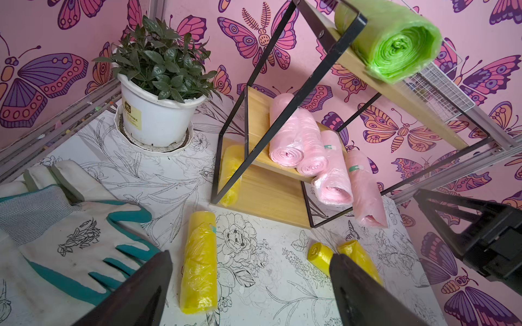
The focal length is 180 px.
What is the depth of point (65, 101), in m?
0.392
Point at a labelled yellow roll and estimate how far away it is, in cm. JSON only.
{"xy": [319, 253], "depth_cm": 42.2}
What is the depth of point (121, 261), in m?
0.251
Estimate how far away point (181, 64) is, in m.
0.308
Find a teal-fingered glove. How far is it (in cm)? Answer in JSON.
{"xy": [77, 248], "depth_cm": 24.2}
